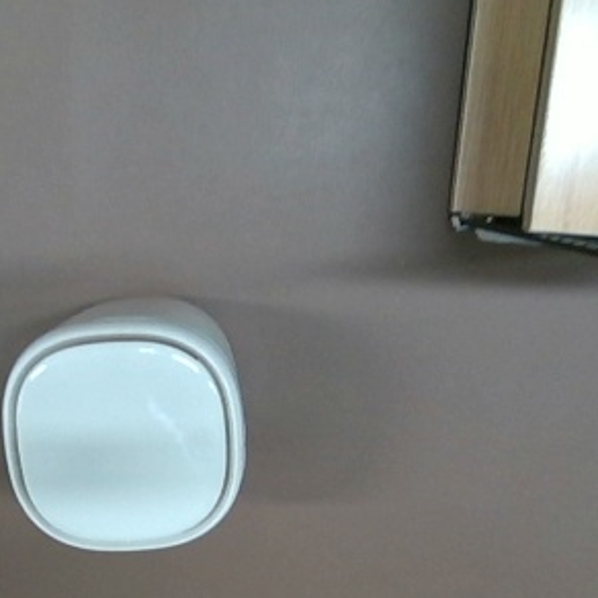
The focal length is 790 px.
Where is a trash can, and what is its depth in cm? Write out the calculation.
Position in the image: (121, 447)
Opposite edges: (3, 440), (243, 414)
Apparent size = sqrt((243 - 3)^2 + (440 - 414)^2) = 241 px
Real size ≈ 13.4 cm
Distance = focal length * real size / apparent size = 790 * 13.4 / 241 = 43.9 cm
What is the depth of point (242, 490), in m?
0.589
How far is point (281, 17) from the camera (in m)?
0.507
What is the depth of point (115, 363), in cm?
42.6
